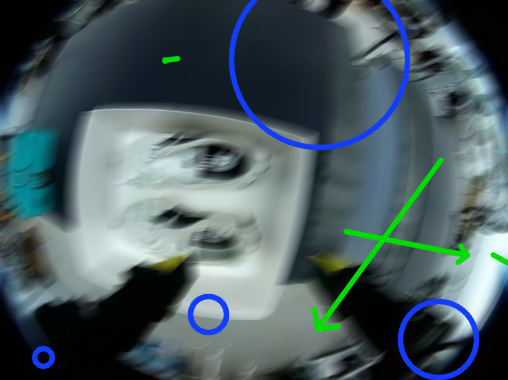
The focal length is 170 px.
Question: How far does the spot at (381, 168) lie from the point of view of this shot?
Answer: 44.0 cm

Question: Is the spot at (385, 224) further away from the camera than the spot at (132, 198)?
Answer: yes

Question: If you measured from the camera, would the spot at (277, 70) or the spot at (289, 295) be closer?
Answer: the spot at (277, 70)

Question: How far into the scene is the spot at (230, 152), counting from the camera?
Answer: 29.0 cm

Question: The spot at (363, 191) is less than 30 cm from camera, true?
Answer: no

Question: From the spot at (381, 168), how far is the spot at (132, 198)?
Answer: 72.0 cm

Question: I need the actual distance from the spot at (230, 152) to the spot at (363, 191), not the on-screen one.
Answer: 43.9 cm

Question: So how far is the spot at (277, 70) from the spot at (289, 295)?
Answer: 59.7 cm

